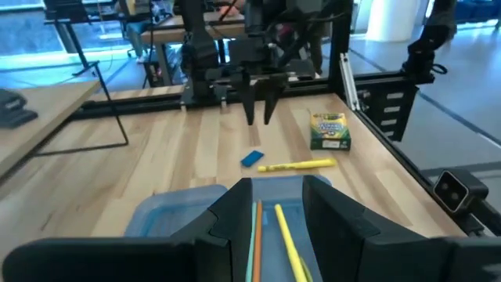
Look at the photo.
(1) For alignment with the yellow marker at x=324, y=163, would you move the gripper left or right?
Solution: The lateral correction needed for the yellow marker at x=324, y=163 is to the right.
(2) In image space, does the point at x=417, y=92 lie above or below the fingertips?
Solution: In the frame, the point at x=417, y=92 is above the fingertips.
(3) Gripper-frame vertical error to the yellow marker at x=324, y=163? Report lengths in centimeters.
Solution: The up/down offset of the yellow marker at x=324, y=163 from the tool axis, in the gripper frame, is 12.8 centimeters down.
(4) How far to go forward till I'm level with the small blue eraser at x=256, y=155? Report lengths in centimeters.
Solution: Looking down the gripper's axis, the fingertips are behind the small blue eraser at x=256, y=155 by 35.0 centimeters.
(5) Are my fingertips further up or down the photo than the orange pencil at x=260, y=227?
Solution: In the photo, the fingertips appear further up.
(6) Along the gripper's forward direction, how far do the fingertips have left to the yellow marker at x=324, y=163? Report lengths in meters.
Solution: Counting only the direction the gripper points, the yellow marker at x=324, y=163 is ahead of the jaw tips by 0.309 meters.
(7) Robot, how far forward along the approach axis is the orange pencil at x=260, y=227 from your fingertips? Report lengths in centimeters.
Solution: Along the tool axis, the orange pencil at x=260, y=227 sits beyond the tool tip by 19.0 centimeters.
